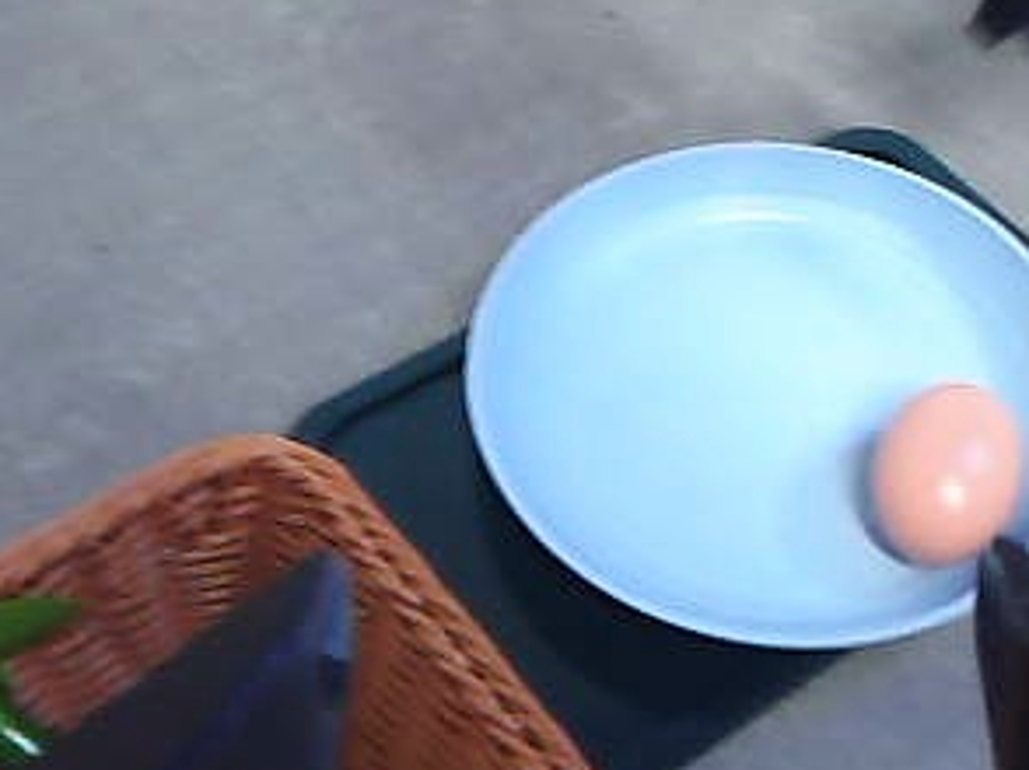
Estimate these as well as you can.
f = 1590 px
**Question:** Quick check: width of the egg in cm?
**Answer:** 5 cm.

